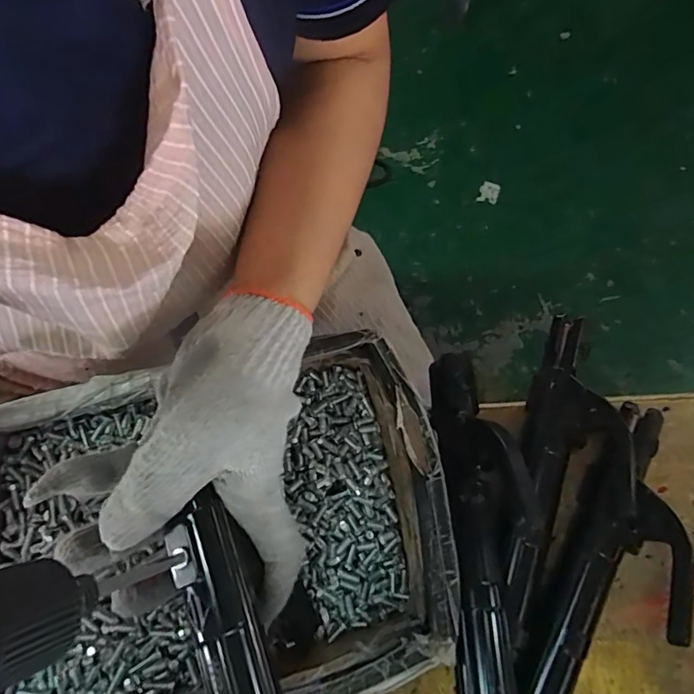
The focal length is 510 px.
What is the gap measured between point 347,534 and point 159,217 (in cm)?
19.5

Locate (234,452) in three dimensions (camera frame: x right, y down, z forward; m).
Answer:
(-0.049, 0.045, 0.233)

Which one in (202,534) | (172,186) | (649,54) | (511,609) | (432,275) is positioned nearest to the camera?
(172,186)

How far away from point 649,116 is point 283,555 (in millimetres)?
1448

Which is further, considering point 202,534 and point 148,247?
point 202,534

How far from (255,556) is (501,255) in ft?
3.443

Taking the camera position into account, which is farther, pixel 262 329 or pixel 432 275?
pixel 432 275

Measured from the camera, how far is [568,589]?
11.07 inches

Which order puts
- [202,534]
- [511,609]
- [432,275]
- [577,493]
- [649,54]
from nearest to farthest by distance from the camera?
[202,534] → [511,609] → [577,493] → [432,275] → [649,54]

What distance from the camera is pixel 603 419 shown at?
291mm

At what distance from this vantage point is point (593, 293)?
1.179 meters

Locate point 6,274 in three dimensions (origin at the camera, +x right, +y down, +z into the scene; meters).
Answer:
(-0.122, -0.027, 0.190)

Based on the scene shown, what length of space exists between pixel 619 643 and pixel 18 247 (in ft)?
1.177

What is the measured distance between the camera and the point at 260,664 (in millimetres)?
230

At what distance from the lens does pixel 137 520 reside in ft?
0.757

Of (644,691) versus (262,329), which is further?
(644,691)

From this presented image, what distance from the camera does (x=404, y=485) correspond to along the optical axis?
10.91 inches

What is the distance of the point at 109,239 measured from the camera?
8.57 inches

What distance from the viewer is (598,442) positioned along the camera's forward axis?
300mm

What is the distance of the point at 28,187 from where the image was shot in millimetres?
219

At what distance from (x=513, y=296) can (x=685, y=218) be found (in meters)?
0.459

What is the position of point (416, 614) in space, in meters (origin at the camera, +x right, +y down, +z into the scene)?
(0.036, 0.133, 0.264)

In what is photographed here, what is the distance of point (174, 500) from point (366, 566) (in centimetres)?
11.8
